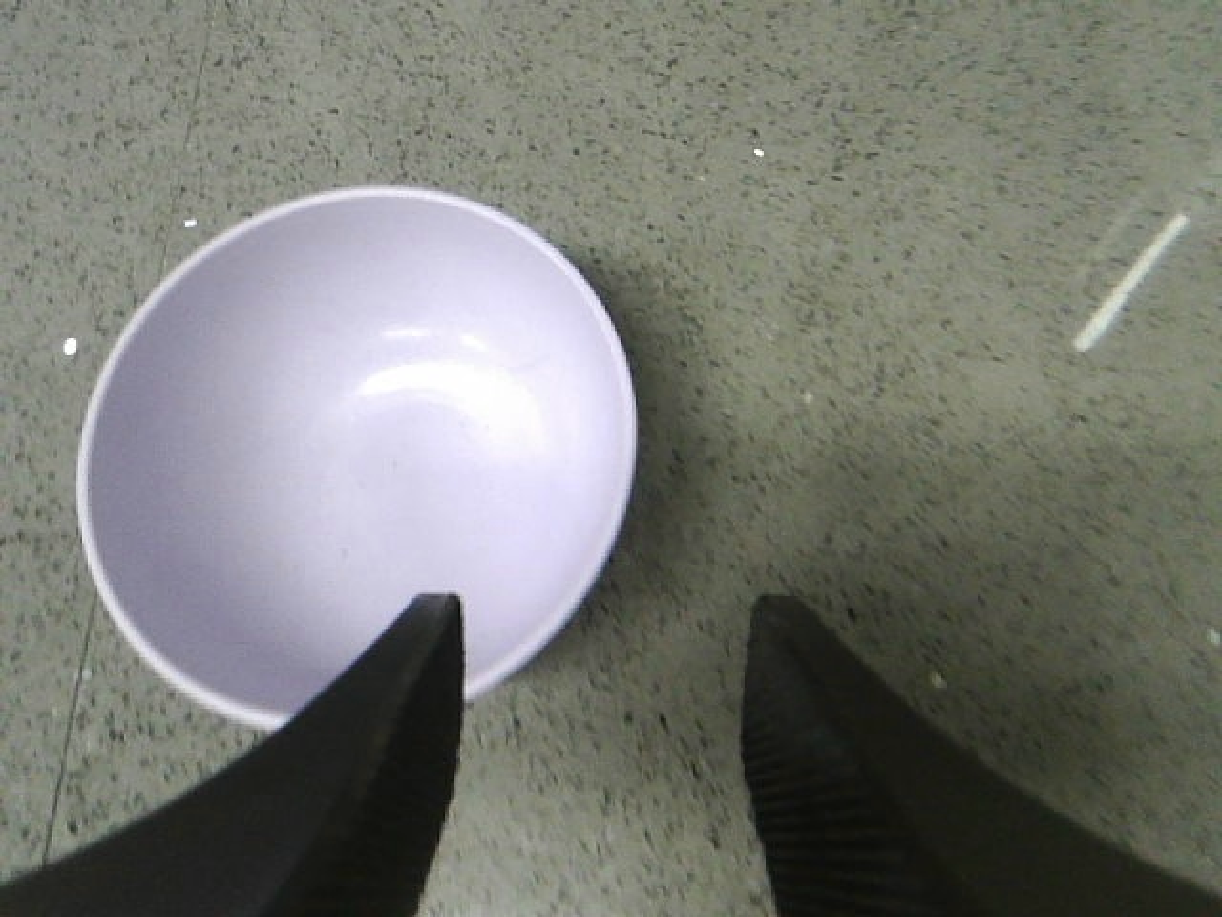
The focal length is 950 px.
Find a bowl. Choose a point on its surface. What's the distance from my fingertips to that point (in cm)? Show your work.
Where the fingertips would meet: at (611, 664), depth ≈ 12.0 cm
Bowl: at (367, 409), depth ≈ 27.8 cm
Forward = object depth - fingertip depth = 27.8 - 12.0 = 15.8 cm
Right of the fingertips ≈ -7.1 cm
Down from the fingertips ≈ -3.5 cm
Total distance = √(forward² + right² + down²) = √(15.8² + (-7.1)² + (-3.5)²) = 17.7 cm
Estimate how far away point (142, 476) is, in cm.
23.9
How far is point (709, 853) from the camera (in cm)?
24.5
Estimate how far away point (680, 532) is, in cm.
27.3
